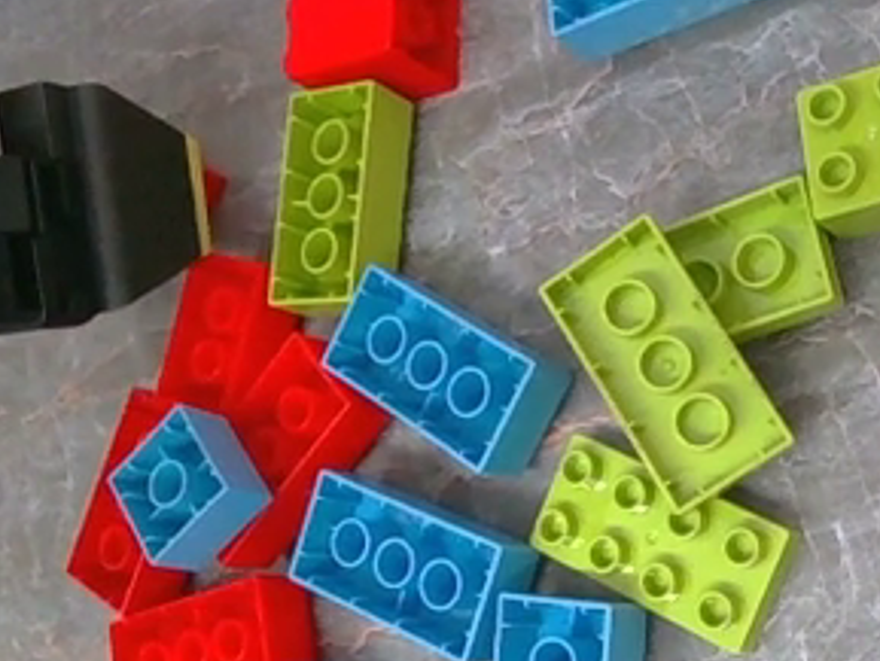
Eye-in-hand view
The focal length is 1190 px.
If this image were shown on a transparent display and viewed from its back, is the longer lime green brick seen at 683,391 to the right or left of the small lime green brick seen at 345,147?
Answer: left
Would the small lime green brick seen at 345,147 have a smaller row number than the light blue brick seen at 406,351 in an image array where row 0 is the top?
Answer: yes
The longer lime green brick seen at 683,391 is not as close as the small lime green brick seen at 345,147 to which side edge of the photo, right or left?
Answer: left
